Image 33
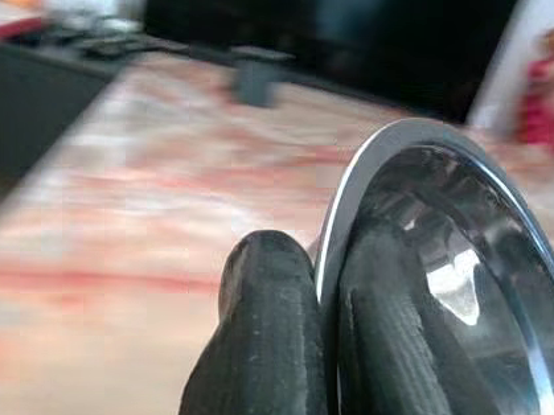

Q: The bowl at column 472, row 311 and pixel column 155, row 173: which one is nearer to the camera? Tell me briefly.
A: The bowl at column 472, row 311, by the look of it.
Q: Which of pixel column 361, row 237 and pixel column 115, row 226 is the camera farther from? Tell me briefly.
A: Pixel column 115, row 226 is further away.
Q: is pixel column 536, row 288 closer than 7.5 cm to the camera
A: no
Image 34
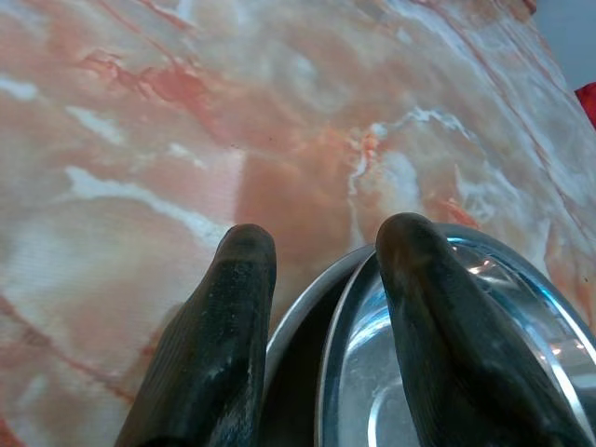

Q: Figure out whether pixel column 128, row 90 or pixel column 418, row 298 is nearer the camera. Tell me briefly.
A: Pixel column 418, row 298, I think.
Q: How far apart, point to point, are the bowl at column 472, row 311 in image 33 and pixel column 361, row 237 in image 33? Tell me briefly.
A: Roughly 10.6 cm.
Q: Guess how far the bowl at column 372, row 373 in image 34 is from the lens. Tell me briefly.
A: 14.8 cm.
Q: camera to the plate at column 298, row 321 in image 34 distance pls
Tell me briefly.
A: Close to 13.2 cm.
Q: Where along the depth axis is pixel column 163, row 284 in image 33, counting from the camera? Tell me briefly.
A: Roughly 33.2 cm.
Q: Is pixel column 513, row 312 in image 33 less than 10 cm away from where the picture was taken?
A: no
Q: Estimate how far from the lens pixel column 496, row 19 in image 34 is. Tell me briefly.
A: The depth is 52.9 cm.
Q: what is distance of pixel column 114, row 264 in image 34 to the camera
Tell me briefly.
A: Somewhere near 13.1 cm.
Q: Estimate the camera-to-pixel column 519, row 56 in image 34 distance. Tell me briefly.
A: 49.6 cm from the camera.
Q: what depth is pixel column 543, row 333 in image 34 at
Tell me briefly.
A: 17.2 cm.
